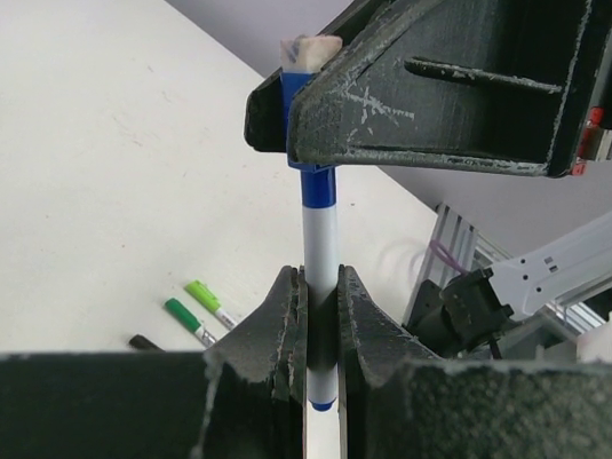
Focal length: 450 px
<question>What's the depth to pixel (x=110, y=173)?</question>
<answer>Approx. 52 cm.</answer>
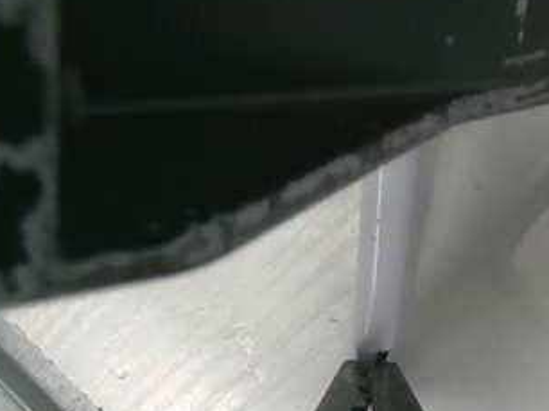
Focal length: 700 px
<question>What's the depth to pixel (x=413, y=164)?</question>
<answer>Approx. 14 cm.</answer>
